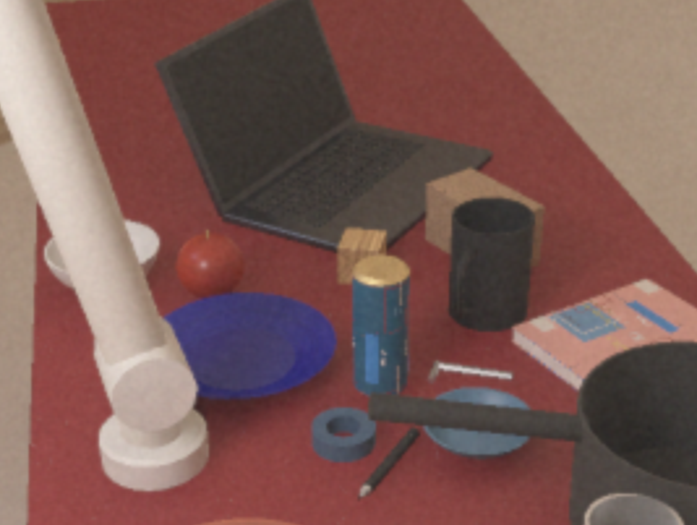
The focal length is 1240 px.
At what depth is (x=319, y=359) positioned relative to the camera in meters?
1.227

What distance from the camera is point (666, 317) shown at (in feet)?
4.221

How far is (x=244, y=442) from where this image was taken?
1141 millimetres

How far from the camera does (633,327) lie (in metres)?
1.270

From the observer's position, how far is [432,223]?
1.453 meters

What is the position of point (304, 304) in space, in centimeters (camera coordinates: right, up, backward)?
(-4.7, -4.4, -130.8)

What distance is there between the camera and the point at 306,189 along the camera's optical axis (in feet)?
5.146

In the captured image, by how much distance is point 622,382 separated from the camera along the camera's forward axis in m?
1.072

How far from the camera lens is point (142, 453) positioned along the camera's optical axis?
3.520 ft

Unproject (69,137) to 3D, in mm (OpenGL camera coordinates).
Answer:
(-208, 93, -922)

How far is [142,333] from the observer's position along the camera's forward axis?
40.20 inches

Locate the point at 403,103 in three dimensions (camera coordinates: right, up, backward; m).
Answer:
(0.078, 0.230, -1.834)
